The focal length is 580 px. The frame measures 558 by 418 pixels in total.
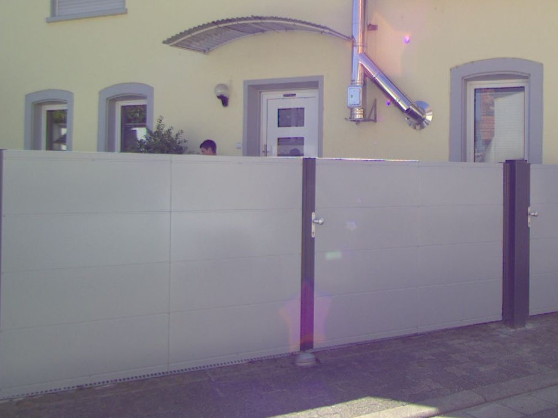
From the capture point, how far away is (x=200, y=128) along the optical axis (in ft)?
29.9

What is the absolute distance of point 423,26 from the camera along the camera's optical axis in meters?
7.28

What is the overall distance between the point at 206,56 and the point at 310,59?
1766mm

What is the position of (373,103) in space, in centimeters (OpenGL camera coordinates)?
(127, 136, -770)

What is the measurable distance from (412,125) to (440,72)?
0.75 m

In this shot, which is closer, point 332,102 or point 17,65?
point 332,102

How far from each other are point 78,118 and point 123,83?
3.45 feet

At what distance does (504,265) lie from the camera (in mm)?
5581

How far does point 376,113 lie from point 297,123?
4.49ft

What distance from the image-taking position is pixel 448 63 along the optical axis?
7128 millimetres

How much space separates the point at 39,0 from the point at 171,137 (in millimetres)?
3955

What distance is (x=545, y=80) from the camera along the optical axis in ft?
21.6

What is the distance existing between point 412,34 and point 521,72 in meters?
1.50

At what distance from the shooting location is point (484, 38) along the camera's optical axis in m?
6.89

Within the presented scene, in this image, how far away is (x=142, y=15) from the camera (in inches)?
375

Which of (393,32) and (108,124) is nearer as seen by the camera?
(393,32)

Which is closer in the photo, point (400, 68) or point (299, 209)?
point (299, 209)

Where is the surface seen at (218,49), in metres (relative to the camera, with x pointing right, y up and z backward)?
(-0.88, 2.31, -8.87)

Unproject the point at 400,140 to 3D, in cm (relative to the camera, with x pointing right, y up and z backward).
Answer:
(161, 86, -753)

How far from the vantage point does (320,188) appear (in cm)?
481

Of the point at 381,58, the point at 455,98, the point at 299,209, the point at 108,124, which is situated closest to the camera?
the point at 299,209

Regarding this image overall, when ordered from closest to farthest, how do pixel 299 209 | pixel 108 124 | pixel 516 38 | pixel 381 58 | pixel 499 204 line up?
pixel 299 209 < pixel 499 204 < pixel 516 38 < pixel 381 58 < pixel 108 124

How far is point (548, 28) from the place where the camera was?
6512mm
